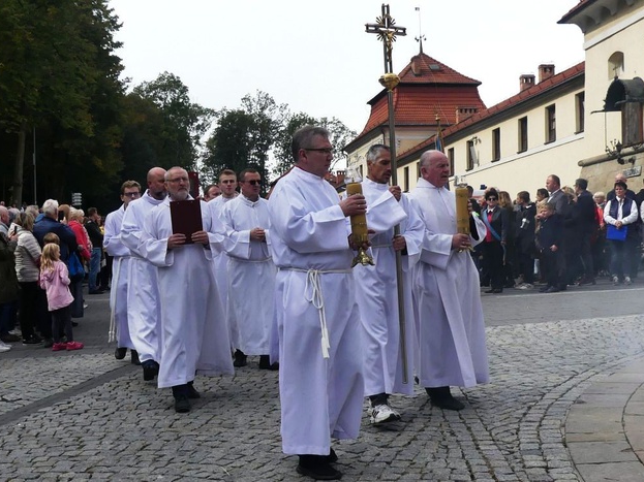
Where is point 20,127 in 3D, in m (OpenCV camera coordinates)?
(-13.03, -4.91, 40.81)

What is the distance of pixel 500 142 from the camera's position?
4366 centimetres

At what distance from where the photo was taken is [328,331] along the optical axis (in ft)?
18.6

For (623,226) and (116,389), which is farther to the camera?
(623,226)

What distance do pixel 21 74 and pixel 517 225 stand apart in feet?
71.6

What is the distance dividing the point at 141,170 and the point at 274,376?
56506mm

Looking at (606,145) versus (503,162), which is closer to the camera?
(606,145)

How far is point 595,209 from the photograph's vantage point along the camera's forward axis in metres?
17.7

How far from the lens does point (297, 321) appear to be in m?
5.66

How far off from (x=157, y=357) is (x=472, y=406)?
3181mm

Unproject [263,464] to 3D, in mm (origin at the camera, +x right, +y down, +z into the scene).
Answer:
(-356, 1354, 5730)

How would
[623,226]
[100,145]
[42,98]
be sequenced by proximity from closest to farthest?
[623,226] < [42,98] < [100,145]

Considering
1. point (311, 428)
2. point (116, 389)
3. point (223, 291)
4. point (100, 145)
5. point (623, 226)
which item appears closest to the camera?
point (311, 428)

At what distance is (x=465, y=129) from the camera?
48.4m

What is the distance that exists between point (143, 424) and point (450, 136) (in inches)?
1770

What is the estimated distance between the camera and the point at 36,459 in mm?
6087

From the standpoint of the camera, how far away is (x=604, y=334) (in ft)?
35.5

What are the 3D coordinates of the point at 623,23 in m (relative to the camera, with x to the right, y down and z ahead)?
(9.39, -6.79, 29.70)

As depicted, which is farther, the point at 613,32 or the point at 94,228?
the point at 613,32

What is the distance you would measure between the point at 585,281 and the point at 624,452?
13.2m

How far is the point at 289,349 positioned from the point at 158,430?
1713 mm

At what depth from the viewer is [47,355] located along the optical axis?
1168 centimetres

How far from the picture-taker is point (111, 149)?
166ft
